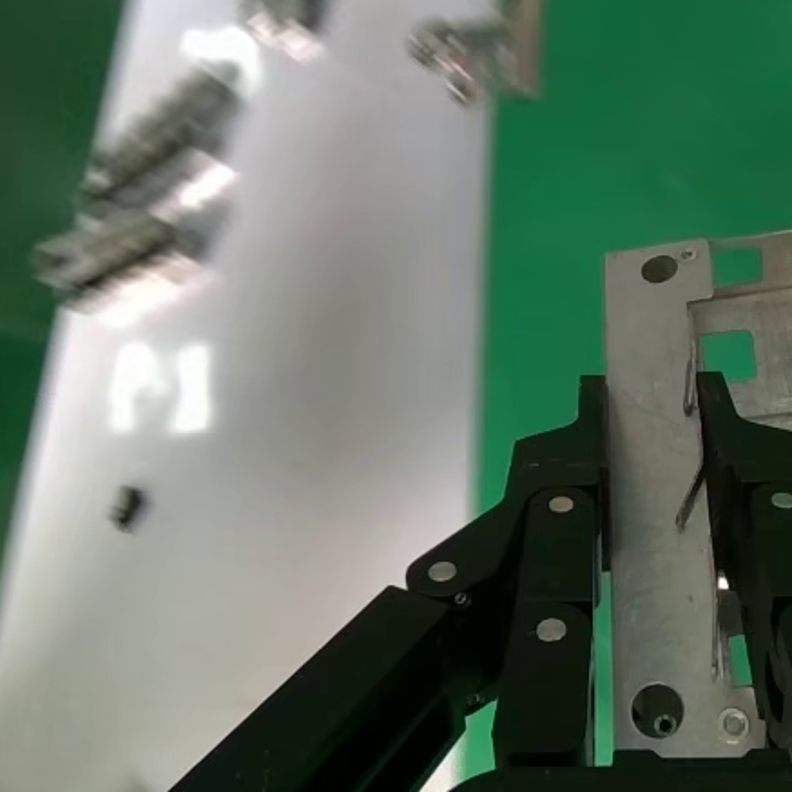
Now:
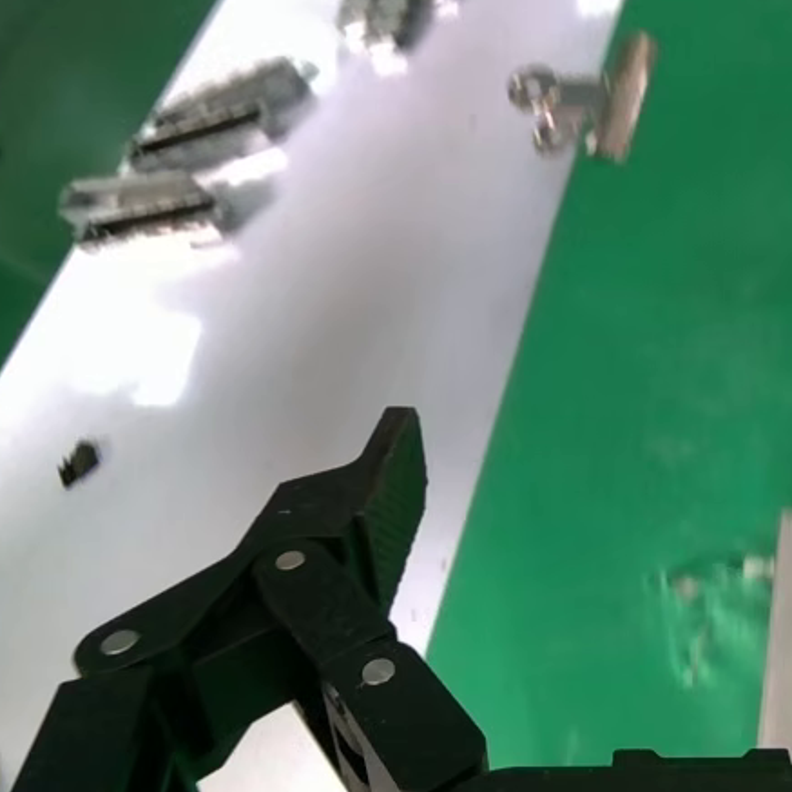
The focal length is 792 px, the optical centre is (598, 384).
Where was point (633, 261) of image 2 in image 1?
[567, 191]
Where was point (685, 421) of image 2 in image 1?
hidden
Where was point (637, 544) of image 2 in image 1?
hidden
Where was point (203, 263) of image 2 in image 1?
[187, 293]
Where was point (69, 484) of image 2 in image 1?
[125, 528]
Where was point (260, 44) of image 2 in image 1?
[174, 63]
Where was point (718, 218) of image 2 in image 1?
[637, 127]
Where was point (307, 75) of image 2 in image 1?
[227, 81]
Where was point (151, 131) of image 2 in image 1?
[98, 177]
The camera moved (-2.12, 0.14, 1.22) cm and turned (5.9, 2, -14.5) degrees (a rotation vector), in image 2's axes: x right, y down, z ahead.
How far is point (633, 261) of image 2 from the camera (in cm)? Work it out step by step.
Same point in image 1: (567, 191)
Lens distortion: small
Without the rotation = (567, 191) rotated by (-5.9, -2, 14.5) degrees = (579, 270)
Shift in x = 579 - 633 = -54 px
Pixels from centre = 579 - 598 = -19 px
Depth = (focal length * move right - pixels from centre * move ahead) / shift = (792 * (-2.12) - (-19) * 1.22) / (-54) = (-1679.04 - (-23.18)) / (-54) = -1655.86 / (-54) = 30.7 cm
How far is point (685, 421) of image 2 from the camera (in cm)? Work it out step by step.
Same point in image 1: hidden, so can't triangulate
Depth ~ 26.9 cm
